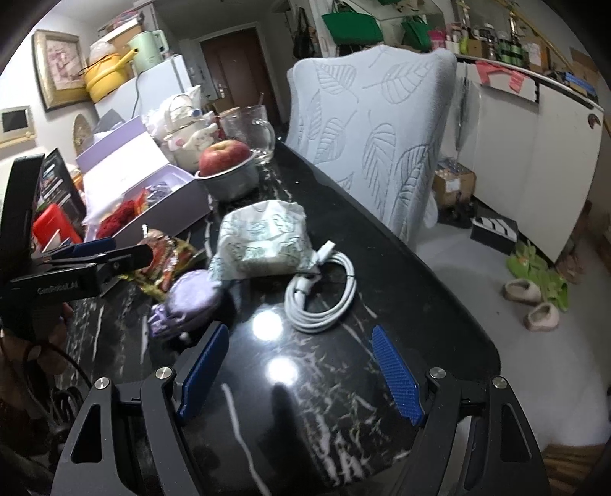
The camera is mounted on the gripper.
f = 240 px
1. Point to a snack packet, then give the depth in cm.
(168, 260), 22.1 centimeters
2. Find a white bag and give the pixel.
(264, 240)
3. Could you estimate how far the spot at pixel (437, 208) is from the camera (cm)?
about 127.9 centimeters
